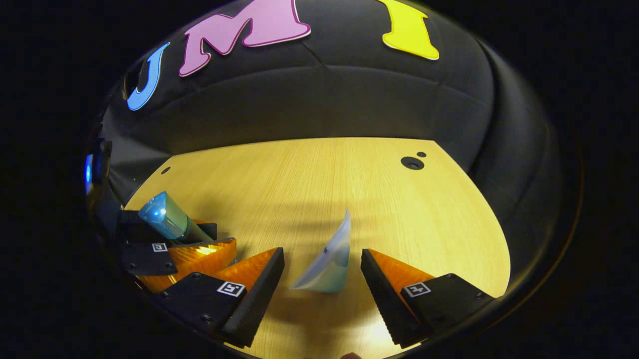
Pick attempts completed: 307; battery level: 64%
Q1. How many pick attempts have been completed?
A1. 307 pick attempts

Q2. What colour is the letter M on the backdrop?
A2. Pink or light purple

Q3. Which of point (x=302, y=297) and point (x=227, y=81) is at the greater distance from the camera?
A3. point (x=227, y=81)

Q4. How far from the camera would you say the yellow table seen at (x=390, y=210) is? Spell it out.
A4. nine inches

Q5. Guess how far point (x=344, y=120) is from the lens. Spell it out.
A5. fifteen inches

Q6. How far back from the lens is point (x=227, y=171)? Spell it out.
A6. fourteen inches

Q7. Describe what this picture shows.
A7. A wide-angle view from a gripper shows its black and orange jaws around a pale object over a wooden table, with a dark backdrop bearing colourful letters behind it.

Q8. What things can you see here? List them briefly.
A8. There is a wooden table, black and orange gripper jaws, a blue-green cylindrical object, a pale thin object between the jaws, a dark cloth backdrop and some large coloured letters.

